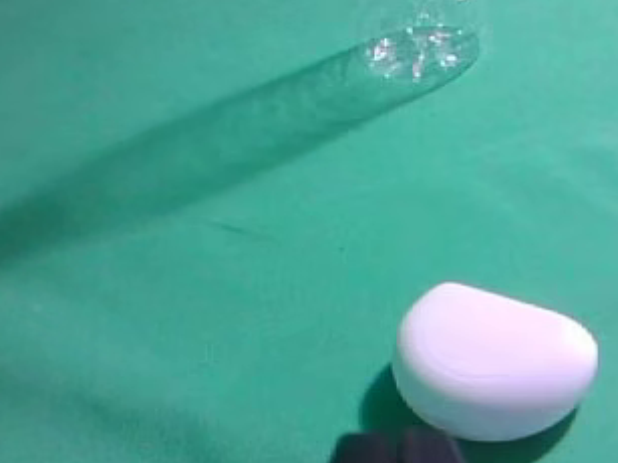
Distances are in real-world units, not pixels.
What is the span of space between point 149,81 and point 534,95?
186 mm

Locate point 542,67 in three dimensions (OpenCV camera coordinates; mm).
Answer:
(98, -69, 410)

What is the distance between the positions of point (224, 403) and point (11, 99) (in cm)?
24.0

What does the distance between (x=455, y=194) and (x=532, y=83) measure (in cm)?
6.9

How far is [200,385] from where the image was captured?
332 millimetres

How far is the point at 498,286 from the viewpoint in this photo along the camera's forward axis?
0.331 m

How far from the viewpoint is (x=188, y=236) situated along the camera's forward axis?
38.9cm

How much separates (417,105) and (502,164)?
0.056m

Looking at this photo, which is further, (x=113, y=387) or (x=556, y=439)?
(x=113, y=387)

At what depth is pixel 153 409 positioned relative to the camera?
0.330 meters

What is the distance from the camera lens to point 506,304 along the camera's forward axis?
28.6cm

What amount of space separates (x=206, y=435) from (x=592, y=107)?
0.195 meters

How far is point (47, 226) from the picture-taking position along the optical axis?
41.5 cm

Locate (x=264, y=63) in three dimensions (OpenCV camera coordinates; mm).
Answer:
(-20, -79, 467)

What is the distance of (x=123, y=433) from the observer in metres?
0.326

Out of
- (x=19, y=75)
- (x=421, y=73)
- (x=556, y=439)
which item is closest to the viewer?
(x=556, y=439)

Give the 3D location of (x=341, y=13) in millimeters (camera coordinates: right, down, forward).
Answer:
(16, -106, 482)

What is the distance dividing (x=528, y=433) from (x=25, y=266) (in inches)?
8.59

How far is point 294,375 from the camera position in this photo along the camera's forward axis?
325 mm

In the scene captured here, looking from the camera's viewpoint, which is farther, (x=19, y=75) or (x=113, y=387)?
(x=19, y=75)

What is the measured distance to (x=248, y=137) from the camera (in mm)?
428

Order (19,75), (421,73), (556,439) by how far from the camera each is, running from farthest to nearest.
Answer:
1. (19,75)
2. (421,73)
3. (556,439)

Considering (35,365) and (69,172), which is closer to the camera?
(35,365)
